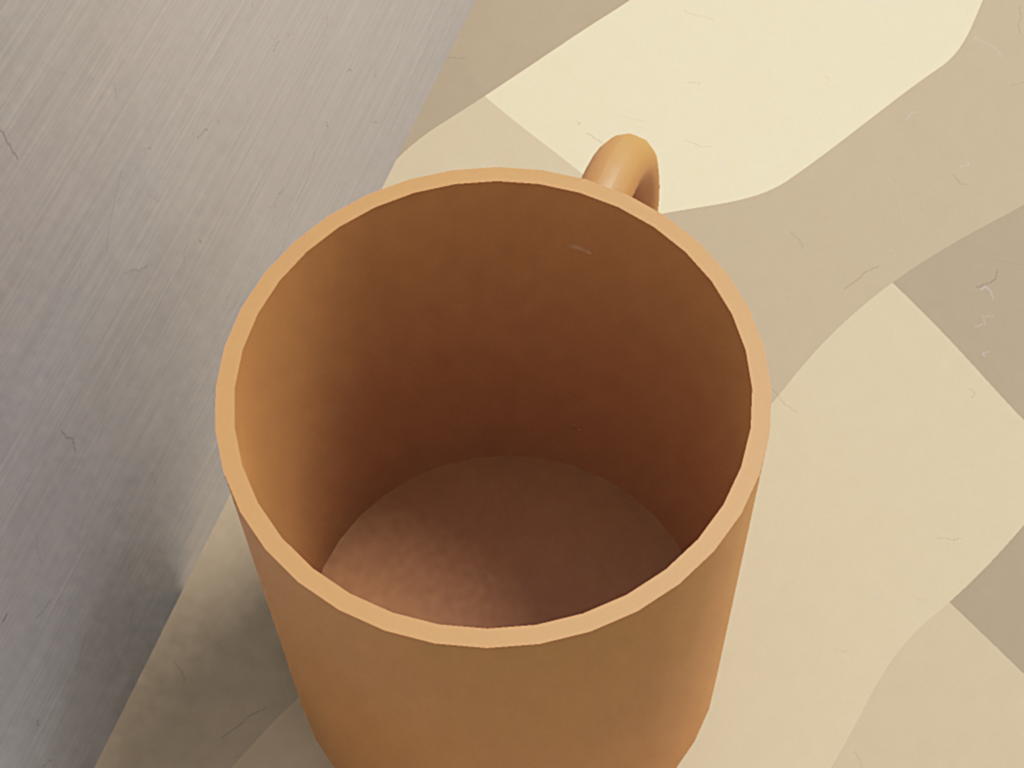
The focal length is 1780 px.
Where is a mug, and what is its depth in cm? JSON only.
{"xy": [499, 467], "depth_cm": 38.7}
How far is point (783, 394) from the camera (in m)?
0.400
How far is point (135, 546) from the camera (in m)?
0.345
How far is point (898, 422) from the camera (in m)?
0.396
